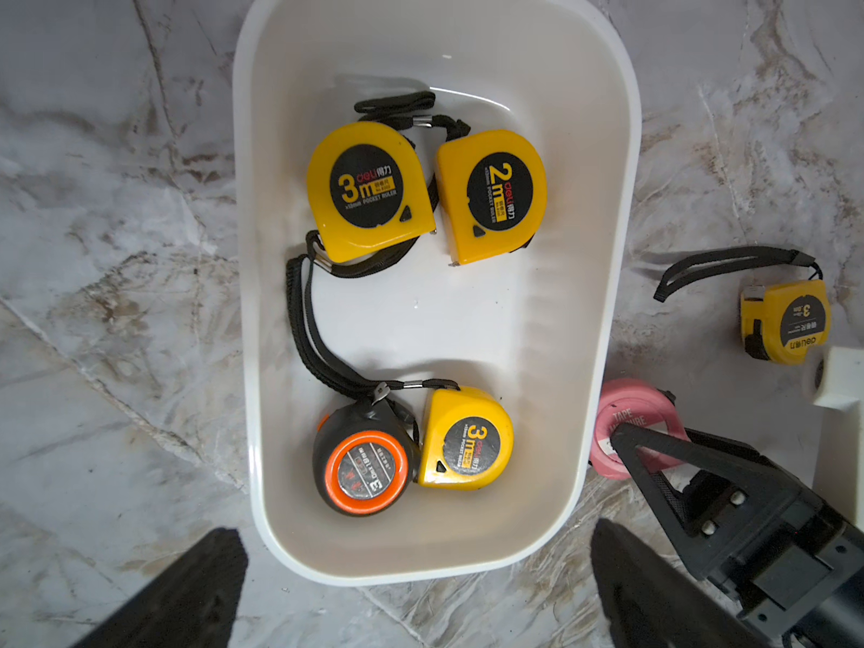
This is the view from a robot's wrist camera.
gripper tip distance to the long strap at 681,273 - 26 centimetres
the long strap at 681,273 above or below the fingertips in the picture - Above
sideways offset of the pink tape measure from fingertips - Right by 15 centimetres
